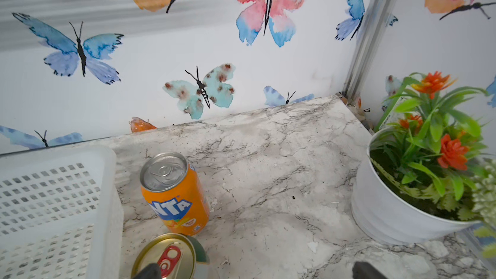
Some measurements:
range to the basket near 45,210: 0.284 meters
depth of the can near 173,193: 0.218 meters
